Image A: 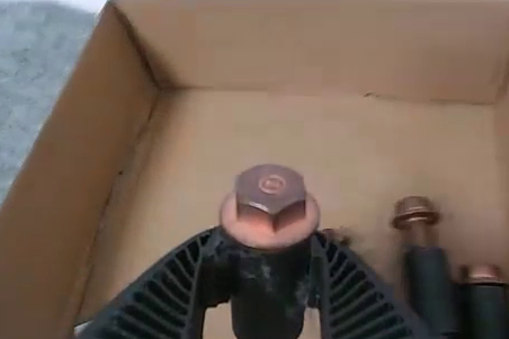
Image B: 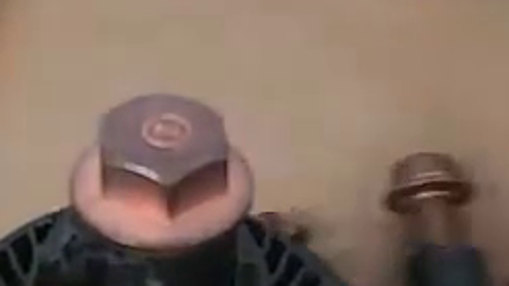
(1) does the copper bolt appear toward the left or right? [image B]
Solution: right
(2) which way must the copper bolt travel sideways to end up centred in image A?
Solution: left
